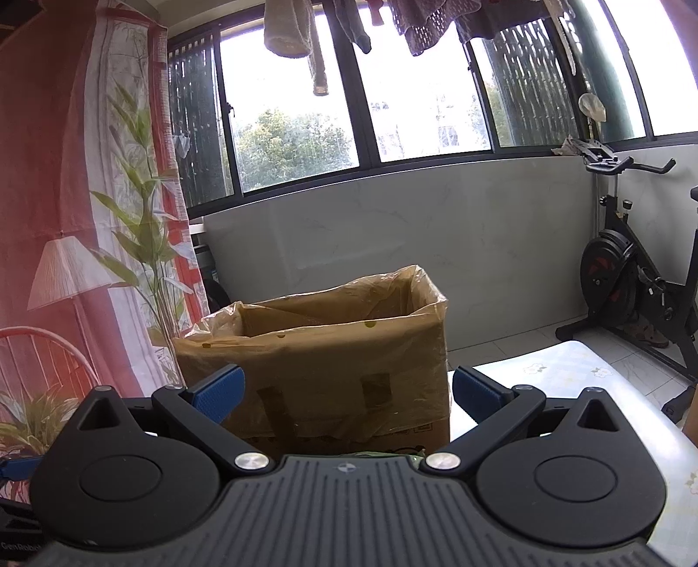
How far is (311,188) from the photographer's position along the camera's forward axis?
1.550m

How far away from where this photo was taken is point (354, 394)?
0.313m

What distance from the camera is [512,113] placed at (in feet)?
5.266

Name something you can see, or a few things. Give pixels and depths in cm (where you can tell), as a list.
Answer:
- table (567, 375): 45.5 cm
- exercise bike (633, 283)

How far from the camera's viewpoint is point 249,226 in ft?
5.219

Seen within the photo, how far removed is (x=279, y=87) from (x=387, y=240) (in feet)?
3.473

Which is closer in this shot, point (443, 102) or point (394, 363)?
point (394, 363)

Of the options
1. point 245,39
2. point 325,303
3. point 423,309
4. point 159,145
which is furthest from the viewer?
point 245,39

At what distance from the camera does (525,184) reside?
151.6cm

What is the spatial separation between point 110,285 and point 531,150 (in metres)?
2.034

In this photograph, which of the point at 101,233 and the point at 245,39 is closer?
the point at 101,233

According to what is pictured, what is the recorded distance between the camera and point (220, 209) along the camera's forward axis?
1.666 m

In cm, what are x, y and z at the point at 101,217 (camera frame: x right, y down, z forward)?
(-55.5, -16.0, 57.0)

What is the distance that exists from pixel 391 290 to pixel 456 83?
1674 millimetres

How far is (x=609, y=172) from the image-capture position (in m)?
0.950

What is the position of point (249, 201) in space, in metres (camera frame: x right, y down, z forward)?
(-0.527, -0.470, 1.656)

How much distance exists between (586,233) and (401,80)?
140.8 centimetres

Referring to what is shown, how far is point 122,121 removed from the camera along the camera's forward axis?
624 mm
